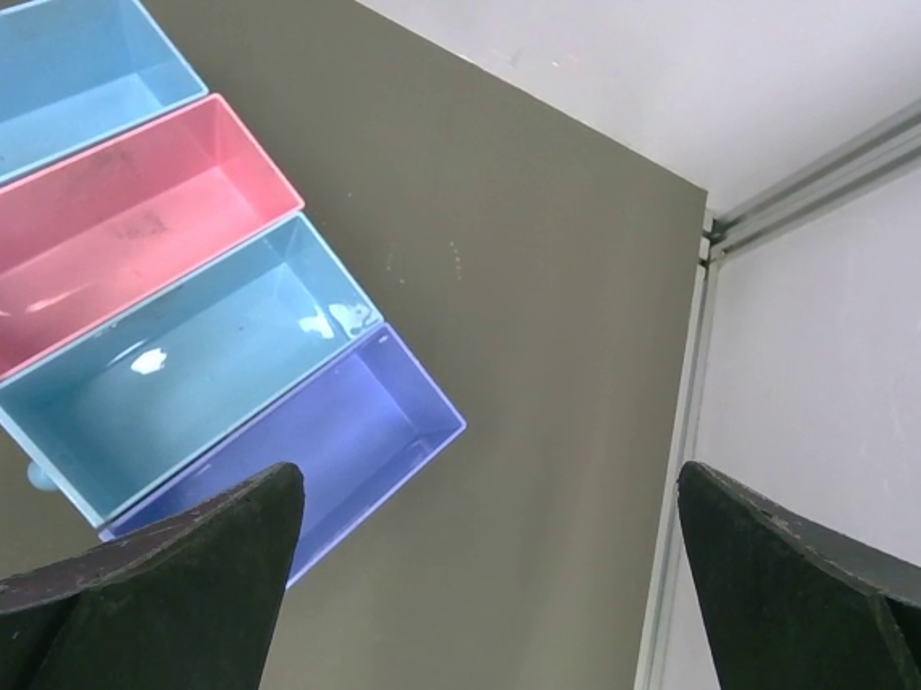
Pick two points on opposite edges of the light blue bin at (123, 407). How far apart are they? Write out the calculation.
True span ~ 16.6 cm
Edge pixels: (38, 463), (332, 253)
Span in the image = sqrt((332 - 38)**2 + (463 - 253)**2) = 361 px
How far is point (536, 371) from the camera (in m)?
0.461
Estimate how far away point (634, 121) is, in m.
0.512
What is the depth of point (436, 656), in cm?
39.4
